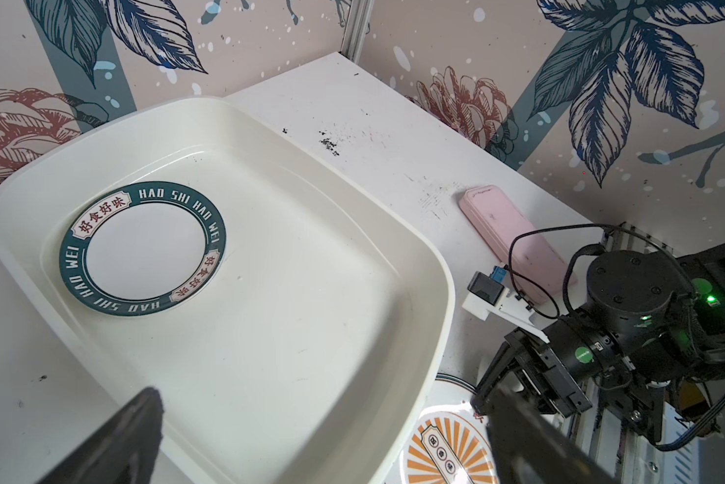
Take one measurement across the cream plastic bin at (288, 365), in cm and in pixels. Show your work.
Physical span ≈ 46.7 cm
Edges: (84, 134), (400, 450)
Span in pixels = sqrt((400 - 84)^2 + (450 - 134)^2) = 447 px
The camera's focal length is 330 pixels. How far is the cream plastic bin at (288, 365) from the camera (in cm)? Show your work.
Depth = focal length * physical span / span in pixels = 330 * 46.7 / 447 = 34.5 cm
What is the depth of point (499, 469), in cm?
9.0
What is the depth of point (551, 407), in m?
0.347
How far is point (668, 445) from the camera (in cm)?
40.3
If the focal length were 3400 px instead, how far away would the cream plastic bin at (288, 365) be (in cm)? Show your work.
Depth = focal length * physical span / span in pixels = 3400 * 46.7 / 447 = 355.2 cm
